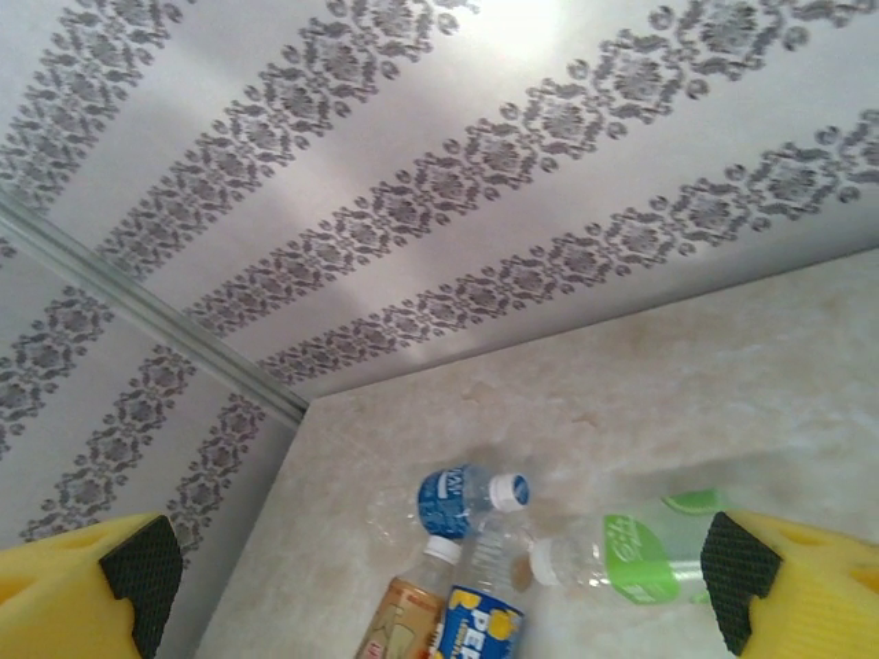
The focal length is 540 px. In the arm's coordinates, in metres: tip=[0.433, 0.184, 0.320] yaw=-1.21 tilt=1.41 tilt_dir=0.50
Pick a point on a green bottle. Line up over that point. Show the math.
Green bottle: pixel (632, 556)
Spot straight below the gripper: below the picture
Offset right in the picture ≈ -0.051 m
Offset up in the picture ≈ 0.122 m
Picture right, in the arm's axes = (cos(yaw), sin(yaw)) = (cos(-1.21), sin(-1.21)) = (0.353, -0.936)
Picture up, in the arm's axes = (-sin(yaw), cos(yaw)) = (0.936, 0.353)
Move = offset right × picture right + offset up × picture up = -0.051 × (0.353, -0.936) + 0.122 × (0.936, 0.353) = (0.096, 0.091) m
Target = tip + move = (0.433, 0.184) + (0.096, 0.091) = (0.529, 0.275) m
Distance to move = √(0.096² + 0.091²) = 0.132 m
Lined up before moving (within 0.02 m)? 0.132 ≥ 0.02, so no
